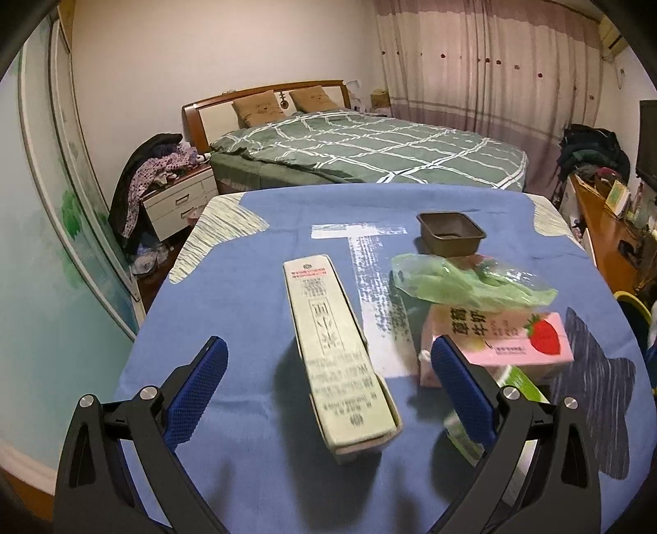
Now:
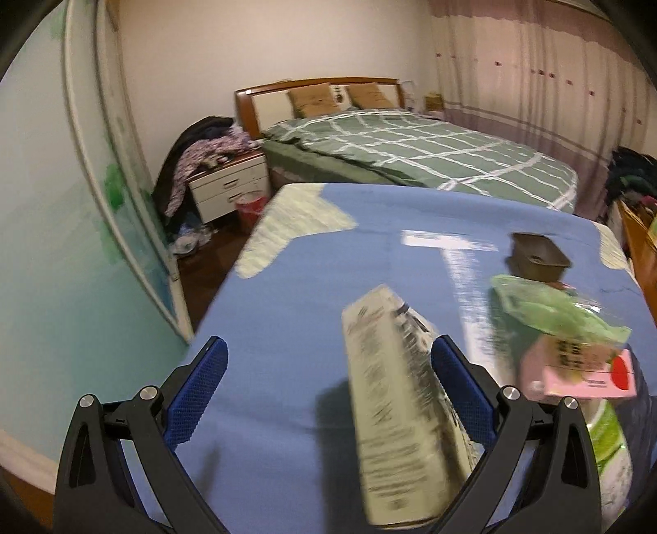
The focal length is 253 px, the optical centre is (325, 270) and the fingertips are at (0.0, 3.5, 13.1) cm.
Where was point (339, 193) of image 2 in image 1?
[259, 198]
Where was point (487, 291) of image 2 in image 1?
[388, 271]
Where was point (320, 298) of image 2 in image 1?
[233, 295]
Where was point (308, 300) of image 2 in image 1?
[221, 296]
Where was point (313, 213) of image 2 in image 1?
[232, 220]
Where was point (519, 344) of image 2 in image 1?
[419, 318]
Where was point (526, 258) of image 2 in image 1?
[431, 235]
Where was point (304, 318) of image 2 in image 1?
[217, 311]
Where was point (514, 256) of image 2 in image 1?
[422, 236]
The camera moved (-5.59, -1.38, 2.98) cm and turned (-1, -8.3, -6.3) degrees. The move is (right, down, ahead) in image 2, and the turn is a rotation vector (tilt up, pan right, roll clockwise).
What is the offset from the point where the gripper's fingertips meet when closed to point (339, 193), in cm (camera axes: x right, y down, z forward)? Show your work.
In image 1: (259, 198)
Lens distortion: too large to triangulate
Depth ≈ 33.8 cm
Right of the camera ≈ 1.9 cm
Down from the camera ≈ -10.7 cm
Offset = (right, down, depth) - fingertips = (1.9, -10.7, 33.8) - (0.0, 3.5, 13.1) = (1.9, -14.2, 20.7) cm
Would the fingertips close on that exact spot? no
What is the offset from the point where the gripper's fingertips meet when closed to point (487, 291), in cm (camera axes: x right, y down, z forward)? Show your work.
In image 1: (388, 271)
Lens distortion: too large to triangulate
Depth ≈ 20.5 cm
Right of the camera ≈ 15.4 cm
Down from the camera ≈ 2.0 cm
Offset = (right, down, depth) - fingertips = (15.4, 2.0, 20.5) - (0.0, 3.5, 13.1) = (15.4, -1.5, 7.4) cm
Would the fingertips close on that exact spot? no
